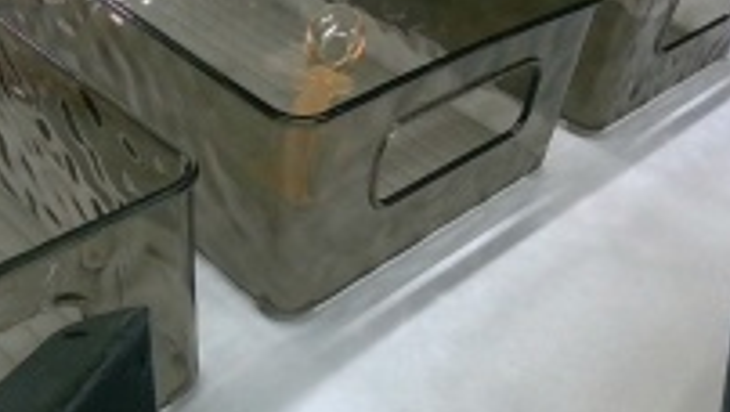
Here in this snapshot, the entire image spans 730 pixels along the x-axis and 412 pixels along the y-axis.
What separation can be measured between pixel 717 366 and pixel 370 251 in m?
0.12

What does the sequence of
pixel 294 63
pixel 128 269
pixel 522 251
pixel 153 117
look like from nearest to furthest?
pixel 128 269
pixel 153 117
pixel 522 251
pixel 294 63

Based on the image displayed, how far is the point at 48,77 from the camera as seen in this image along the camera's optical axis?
0.22 metres

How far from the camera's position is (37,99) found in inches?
9.00

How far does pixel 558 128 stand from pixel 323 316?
165mm

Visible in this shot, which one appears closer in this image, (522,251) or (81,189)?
(81,189)

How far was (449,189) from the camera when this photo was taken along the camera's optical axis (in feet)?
0.92

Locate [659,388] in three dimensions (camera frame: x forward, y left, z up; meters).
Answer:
(0.246, -0.095, -0.059)

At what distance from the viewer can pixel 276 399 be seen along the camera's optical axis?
226mm

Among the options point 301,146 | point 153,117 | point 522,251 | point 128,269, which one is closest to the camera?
point 128,269

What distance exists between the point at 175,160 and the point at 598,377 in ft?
0.49

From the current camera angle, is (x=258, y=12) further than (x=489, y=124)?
Yes

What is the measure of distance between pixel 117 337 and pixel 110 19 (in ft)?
0.59

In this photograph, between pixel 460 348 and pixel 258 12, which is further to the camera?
pixel 258 12

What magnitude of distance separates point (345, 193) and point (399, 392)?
62mm

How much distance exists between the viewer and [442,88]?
0.24 m

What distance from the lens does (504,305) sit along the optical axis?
26.9cm

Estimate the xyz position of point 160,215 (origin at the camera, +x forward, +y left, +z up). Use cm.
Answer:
(17.6, 4.5, -0.2)

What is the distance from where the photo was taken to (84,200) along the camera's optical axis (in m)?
0.23

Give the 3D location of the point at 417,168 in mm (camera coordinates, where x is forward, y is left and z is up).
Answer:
(319, -21, 14)

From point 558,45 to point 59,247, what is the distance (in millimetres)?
192

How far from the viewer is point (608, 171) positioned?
1.117 ft

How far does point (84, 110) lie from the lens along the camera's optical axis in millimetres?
210
